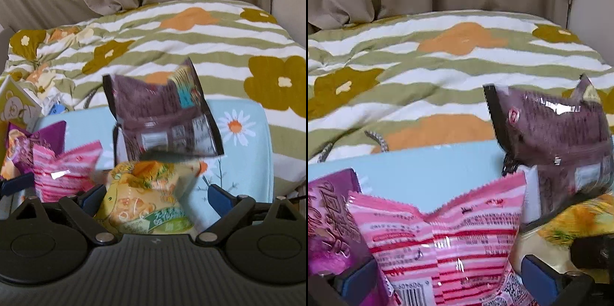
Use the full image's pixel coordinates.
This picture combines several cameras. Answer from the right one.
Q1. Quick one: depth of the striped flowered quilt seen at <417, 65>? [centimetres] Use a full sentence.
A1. The striped flowered quilt seen at <417, 65> lies at roughly 70.5 centimetres from the camera.

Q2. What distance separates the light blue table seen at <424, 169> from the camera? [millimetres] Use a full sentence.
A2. The light blue table seen at <424, 169> appears at a camera distance of 251 millimetres.

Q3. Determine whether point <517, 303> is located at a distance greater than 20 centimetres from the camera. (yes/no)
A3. no

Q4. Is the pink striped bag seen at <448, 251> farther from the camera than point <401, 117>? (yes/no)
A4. no

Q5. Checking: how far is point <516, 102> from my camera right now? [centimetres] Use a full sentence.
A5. Point <516, 102> is at a depth of 19.6 centimetres.

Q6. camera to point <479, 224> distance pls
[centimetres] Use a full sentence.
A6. Seen from the camera, point <479, 224> lies at a depth of 14.1 centimetres.

